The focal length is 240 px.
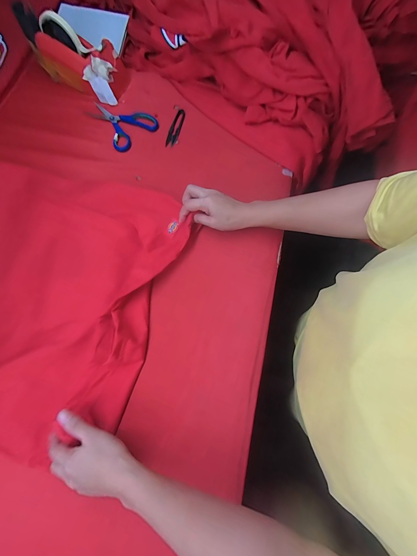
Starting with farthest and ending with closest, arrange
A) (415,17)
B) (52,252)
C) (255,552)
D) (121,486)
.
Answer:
(415,17)
(52,252)
(121,486)
(255,552)

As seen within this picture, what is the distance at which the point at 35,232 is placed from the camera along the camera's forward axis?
46.1 centimetres

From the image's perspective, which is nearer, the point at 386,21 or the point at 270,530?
the point at 270,530

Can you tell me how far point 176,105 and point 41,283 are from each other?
1.599 ft

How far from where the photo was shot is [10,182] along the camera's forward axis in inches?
19.68

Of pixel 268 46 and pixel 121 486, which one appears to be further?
pixel 268 46

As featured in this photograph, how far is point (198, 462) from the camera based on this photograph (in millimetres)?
379

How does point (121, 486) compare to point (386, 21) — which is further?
point (386, 21)

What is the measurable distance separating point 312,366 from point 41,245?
19.47 inches

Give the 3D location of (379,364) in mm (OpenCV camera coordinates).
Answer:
(148, 75, 211)

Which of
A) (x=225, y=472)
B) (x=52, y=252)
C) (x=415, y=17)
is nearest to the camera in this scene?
(x=225, y=472)

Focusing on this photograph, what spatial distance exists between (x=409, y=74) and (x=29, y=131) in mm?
929

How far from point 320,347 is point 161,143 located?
0.52m

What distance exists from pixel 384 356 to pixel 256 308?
10.06 inches

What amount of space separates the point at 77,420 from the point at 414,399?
0.38 metres

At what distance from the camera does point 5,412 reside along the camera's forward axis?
15.35 inches

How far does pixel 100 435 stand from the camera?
1.088 ft

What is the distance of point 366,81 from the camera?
1.505 ft

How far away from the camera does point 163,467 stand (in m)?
0.37

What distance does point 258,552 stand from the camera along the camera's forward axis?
0.24 meters

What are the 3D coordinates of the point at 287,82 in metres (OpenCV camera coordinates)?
(0.150, -0.371, 0.465)

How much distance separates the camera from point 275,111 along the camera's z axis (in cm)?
50.2

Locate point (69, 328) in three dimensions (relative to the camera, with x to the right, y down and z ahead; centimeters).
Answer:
(-23.5, 8.6, 41.3)
